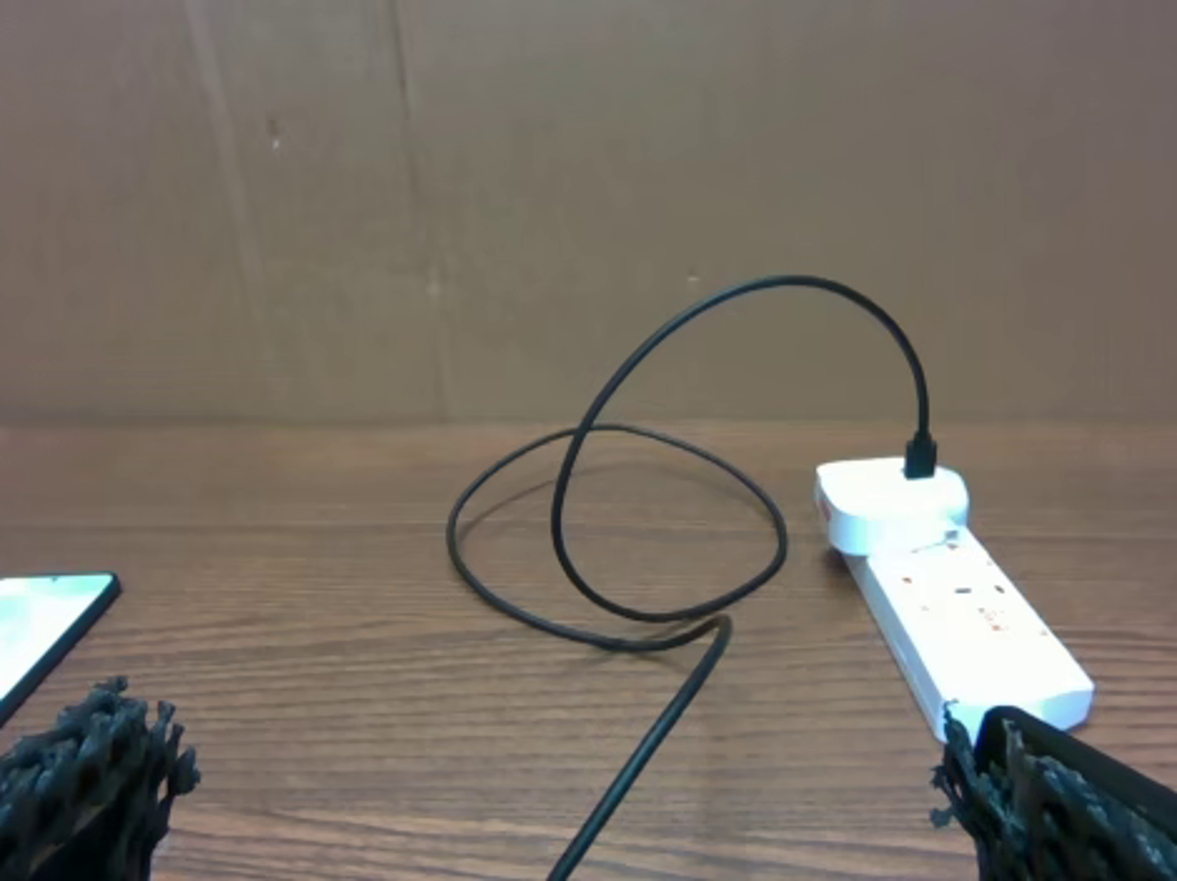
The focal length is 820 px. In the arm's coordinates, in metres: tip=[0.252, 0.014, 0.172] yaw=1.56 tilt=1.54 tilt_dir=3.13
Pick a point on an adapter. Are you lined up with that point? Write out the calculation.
Adapter: pixel (982, 659)
Where the gripper would land if lowered vertically: below the image
Offset right in the image: about 0.158 m
Offset up in the image: about 0.193 m
Image right, in the arm's axes = (cos(yaw), sin(yaw)) = (cos(1.56), sin(1.56)) = (0.011, 1.000)
Image up, in the arm's axes = (-sin(yaw), cos(yaw)) = (-1.000, 0.011)
Move = offset right * image right + offset up * image up = 0.158 * (0.011, 1.000) + 0.193 * (-1.000, 0.011) = (-0.191, 0.160) m
New position = tip + move = (0.252, 0.014) + (-0.191, 0.160) = (0.061, 0.174) m
Length of the move = sqrt((-0.191)^2 + 0.160^2) = 0.249 m
Lined up (within 0.02 m)? 0.249 >= 0.02, so no
